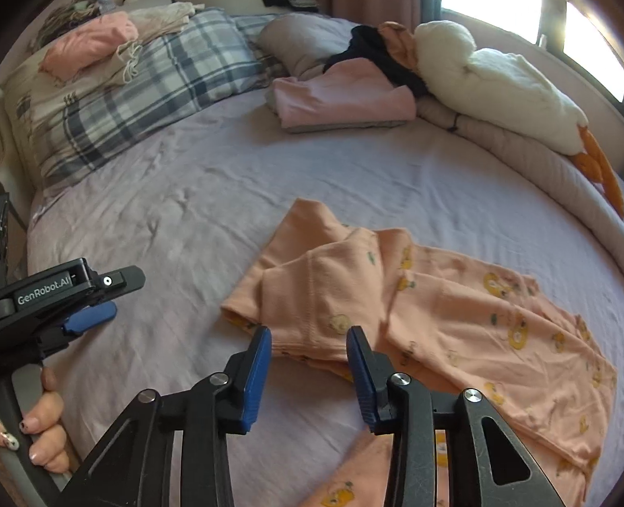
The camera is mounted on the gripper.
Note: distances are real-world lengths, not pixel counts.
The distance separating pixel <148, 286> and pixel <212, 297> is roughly 3 inches.
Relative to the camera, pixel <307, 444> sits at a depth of 5 inches.
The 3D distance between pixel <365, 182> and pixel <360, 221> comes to 3 inches.
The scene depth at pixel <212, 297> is 8 inches.
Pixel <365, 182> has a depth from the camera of 11 inches.
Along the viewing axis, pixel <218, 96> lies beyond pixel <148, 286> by 12 inches.
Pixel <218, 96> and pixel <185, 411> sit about 26 inches from each other.
